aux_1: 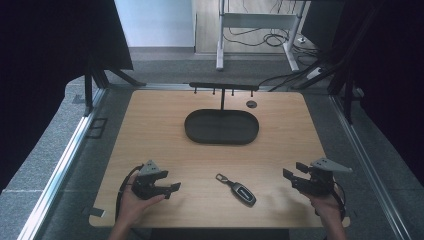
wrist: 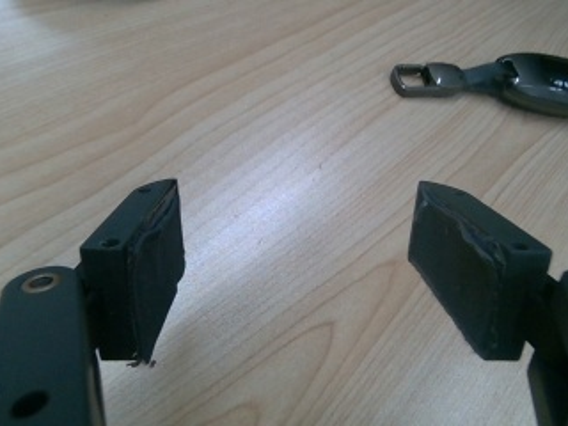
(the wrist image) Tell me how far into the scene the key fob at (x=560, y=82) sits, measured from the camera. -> Approximately 22.3 centimetres.
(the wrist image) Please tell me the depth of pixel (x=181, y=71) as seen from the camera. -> Approximately 19.3 centimetres.
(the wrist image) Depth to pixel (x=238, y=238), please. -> Approximately 15.3 centimetres.
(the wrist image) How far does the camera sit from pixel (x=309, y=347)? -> Approximately 13.7 centimetres.
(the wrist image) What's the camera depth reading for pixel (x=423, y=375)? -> Approximately 14.1 centimetres.
